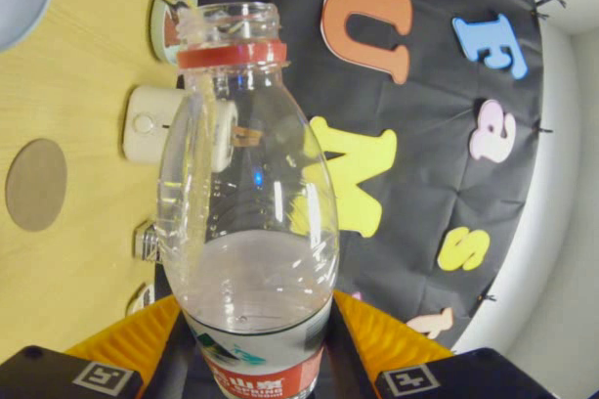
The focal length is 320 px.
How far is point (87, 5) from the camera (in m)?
0.292
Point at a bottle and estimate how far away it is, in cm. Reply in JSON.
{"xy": [247, 204], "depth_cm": 8.9}
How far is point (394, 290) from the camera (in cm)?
102.0
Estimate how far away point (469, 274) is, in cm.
109.5
